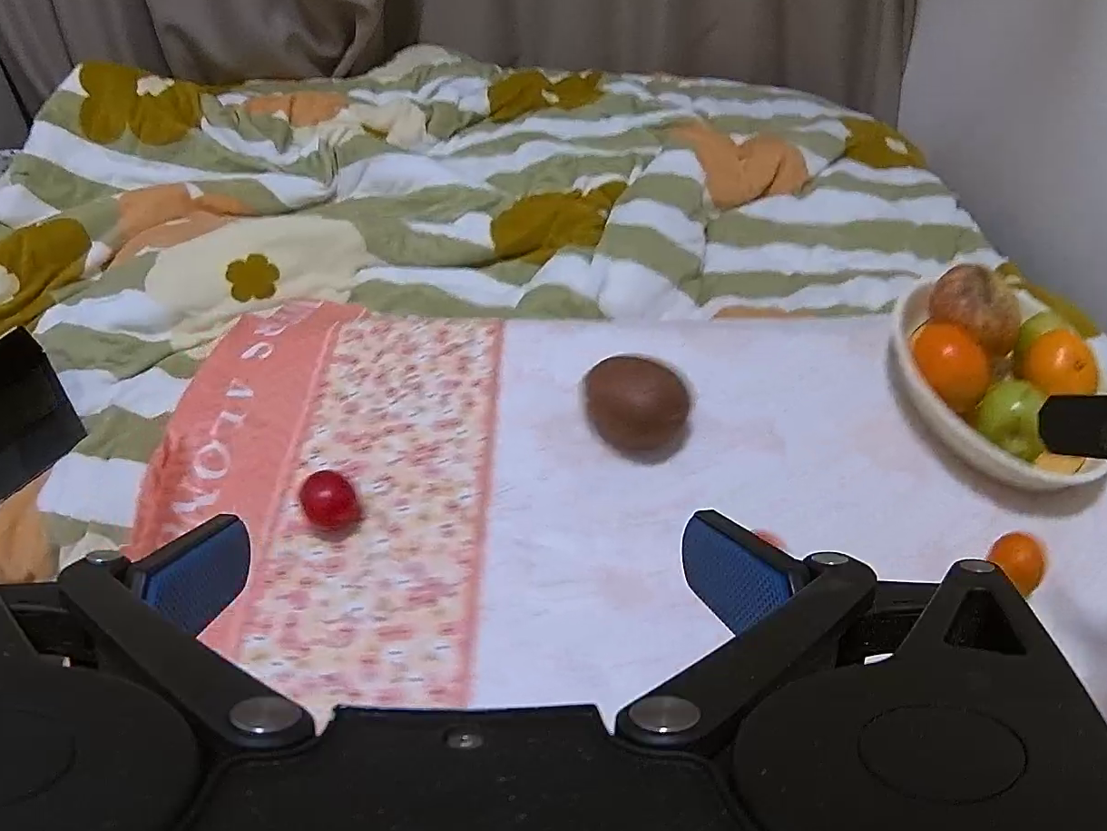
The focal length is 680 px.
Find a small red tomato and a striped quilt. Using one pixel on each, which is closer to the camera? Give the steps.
Small red tomato: pixel (328, 501), depth: about 32.7 cm
Striped quilt: pixel (157, 210), depth: about 89.2 cm
Compare the depths: 32.7 < 89.2
Closer: small red tomato
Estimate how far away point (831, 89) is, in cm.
136.0
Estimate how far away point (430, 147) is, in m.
1.095
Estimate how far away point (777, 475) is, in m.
0.344
